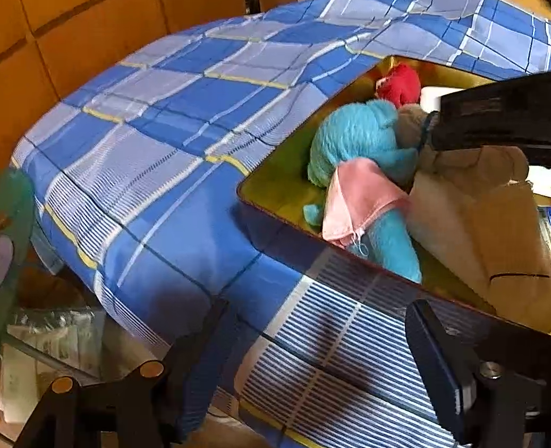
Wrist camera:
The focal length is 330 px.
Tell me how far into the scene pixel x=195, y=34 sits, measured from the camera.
Pixel x=195, y=34 appears at a camera distance of 25.1 inches.

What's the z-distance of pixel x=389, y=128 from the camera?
Pixel x=389, y=128 has a depth from the camera of 8.3 inches.

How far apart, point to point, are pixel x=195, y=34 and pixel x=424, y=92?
Measured point to point, pixel x=195, y=34 and pixel x=424, y=92 are 22.1 inches apart.

